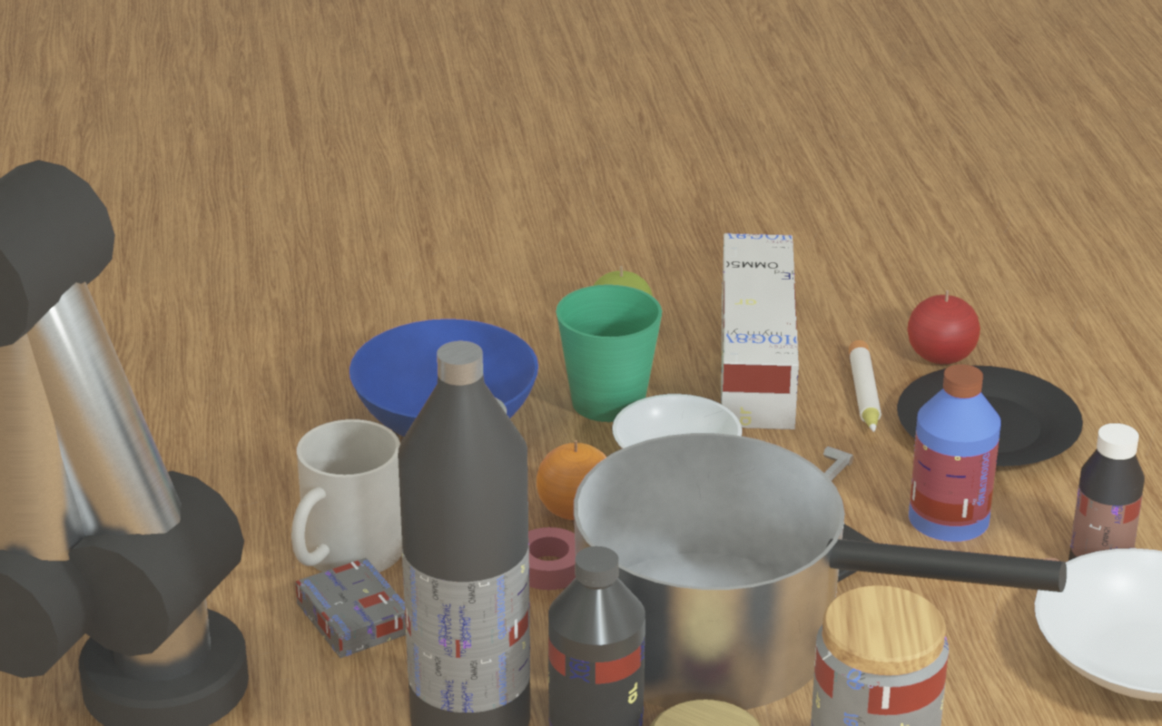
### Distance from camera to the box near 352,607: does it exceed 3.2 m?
No.

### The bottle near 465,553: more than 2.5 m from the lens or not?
No.

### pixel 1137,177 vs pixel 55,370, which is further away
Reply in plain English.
Pixel 1137,177 is the more distant one.

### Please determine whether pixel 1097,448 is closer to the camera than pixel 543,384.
Yes.

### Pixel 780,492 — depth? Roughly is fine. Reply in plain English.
Its depth is about 1.8 m.

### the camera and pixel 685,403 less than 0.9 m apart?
No.

